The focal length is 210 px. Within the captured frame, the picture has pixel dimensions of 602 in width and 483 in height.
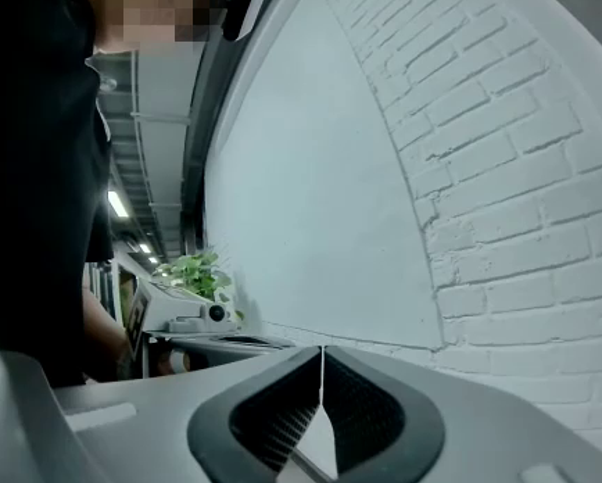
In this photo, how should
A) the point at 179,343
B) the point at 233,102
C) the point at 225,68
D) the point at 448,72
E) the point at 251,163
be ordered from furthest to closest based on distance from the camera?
the point at 225,68 → the point at 233,102 → the point at 251,163 → the point at 448,72 → the point at 179,343

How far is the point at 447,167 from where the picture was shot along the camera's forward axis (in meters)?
0.341

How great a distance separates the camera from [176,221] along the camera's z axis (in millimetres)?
3989

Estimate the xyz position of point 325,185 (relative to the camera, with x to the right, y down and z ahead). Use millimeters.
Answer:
(76, -181, 660)

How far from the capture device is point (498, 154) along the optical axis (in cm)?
25.6

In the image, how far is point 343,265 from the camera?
60.6 cm

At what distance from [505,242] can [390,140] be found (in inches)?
13.15

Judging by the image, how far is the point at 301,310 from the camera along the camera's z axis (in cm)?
82.5

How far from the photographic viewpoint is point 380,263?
19.41 inches

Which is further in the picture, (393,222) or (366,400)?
(393,222)

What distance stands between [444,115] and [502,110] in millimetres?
116

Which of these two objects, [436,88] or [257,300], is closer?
[436,88]

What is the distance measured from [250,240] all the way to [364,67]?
1.058m

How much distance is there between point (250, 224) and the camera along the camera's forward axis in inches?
50.14

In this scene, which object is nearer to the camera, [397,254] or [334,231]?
[397,254]

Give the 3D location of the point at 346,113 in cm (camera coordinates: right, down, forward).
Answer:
(12.6, -38.4, 56.1)

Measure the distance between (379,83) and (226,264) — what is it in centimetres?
178.3

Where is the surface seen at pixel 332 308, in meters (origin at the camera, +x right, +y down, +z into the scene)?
(0.100, 0.221, 0.662)

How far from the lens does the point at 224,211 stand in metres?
1.866

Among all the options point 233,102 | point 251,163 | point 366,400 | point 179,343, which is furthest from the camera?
point 233,102

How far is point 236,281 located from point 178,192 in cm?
225.4

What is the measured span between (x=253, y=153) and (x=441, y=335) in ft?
4.147

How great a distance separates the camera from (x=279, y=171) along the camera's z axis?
3.046 ft
